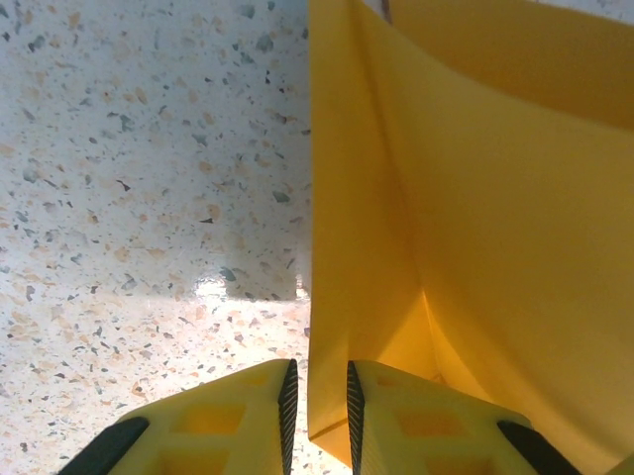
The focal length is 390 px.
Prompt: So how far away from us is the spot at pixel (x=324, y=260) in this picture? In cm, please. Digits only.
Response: 9.4

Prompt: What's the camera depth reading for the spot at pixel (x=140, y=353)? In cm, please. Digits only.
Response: 11.5

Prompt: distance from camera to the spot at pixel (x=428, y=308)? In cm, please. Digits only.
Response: 11.0

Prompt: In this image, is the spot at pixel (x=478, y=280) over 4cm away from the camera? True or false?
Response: true

